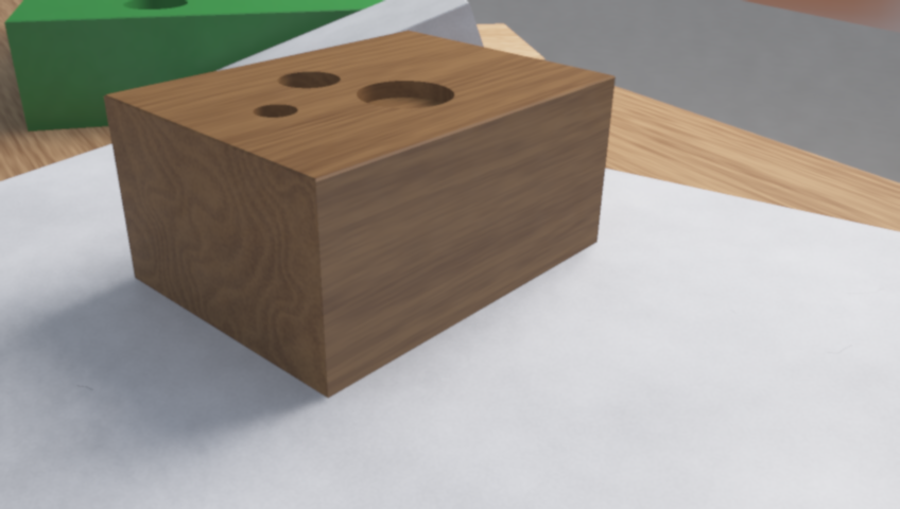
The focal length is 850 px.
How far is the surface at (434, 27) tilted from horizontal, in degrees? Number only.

90

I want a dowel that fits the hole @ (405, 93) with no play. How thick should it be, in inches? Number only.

1.1

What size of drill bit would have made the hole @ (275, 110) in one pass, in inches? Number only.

0.5

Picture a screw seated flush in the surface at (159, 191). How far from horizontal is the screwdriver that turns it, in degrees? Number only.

0

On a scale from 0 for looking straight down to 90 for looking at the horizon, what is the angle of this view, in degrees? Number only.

63

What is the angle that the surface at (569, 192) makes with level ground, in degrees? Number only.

90

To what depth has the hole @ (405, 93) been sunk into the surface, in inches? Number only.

0.2

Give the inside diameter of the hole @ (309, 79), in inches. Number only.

0.7

